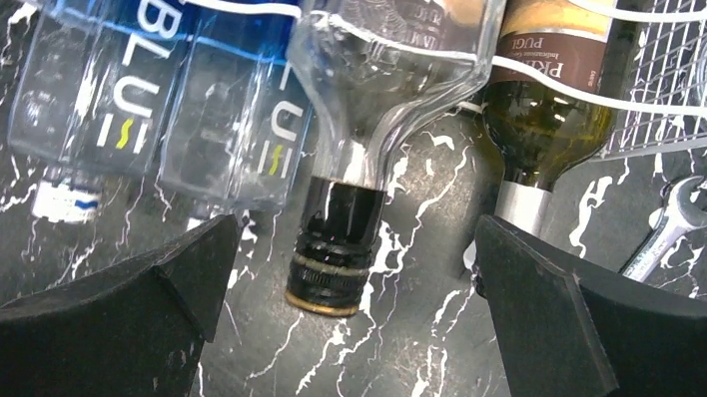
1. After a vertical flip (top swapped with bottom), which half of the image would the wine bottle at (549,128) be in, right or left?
right
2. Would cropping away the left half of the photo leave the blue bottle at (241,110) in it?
no
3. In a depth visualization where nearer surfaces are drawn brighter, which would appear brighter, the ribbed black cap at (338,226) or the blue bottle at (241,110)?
the ribbed black cap
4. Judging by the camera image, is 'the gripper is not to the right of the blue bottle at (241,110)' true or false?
false
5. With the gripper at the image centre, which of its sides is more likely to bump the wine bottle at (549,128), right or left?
right
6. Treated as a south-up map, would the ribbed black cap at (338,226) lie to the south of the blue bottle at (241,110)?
no
